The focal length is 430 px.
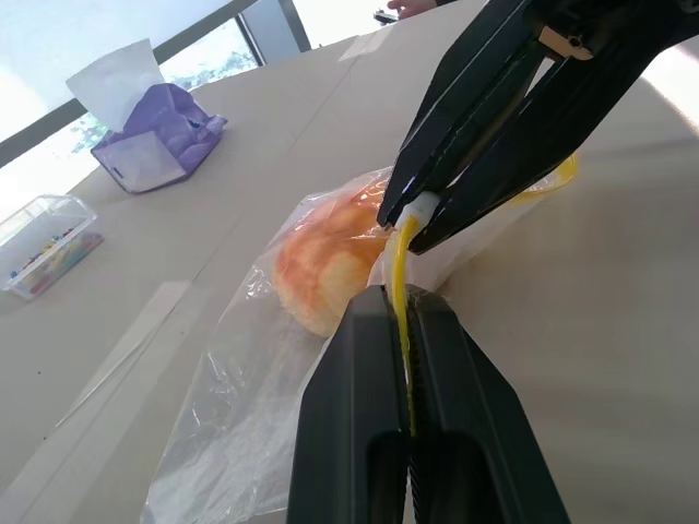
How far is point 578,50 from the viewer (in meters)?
0.100

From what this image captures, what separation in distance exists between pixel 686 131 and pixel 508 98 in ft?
0.580

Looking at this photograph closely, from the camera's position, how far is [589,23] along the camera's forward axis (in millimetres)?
97

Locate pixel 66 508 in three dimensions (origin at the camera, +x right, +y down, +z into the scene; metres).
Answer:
(-0.129, 0.112, 0.195)

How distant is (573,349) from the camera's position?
155 millimetres

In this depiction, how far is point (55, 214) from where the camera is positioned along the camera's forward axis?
1.461 feet

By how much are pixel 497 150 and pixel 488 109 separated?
0.010 metres

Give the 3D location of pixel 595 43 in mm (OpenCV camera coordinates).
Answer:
(57, -52, 98)

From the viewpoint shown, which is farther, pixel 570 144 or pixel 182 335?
pixel 182 335

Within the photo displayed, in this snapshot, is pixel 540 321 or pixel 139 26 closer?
pixel 540 321

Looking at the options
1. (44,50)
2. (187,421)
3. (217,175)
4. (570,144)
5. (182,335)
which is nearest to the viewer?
(570,144)

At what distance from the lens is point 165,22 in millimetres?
871

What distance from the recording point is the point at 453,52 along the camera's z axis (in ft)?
0.338

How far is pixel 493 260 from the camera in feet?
0.661

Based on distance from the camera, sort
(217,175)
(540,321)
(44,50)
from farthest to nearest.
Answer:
1. (44,50)
2. (217,175)
3. (540,321)

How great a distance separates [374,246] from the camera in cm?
18.8

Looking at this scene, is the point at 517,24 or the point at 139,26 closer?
the point at 517,24

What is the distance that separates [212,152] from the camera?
0.488m

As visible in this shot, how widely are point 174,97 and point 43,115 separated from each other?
1.340 feet

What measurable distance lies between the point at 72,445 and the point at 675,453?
0.262 meters

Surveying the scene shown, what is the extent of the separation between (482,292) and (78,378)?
247mm

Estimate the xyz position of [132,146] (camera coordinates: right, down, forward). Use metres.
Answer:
(-0.220, -0.121, 0.436)

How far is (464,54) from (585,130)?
34 mm
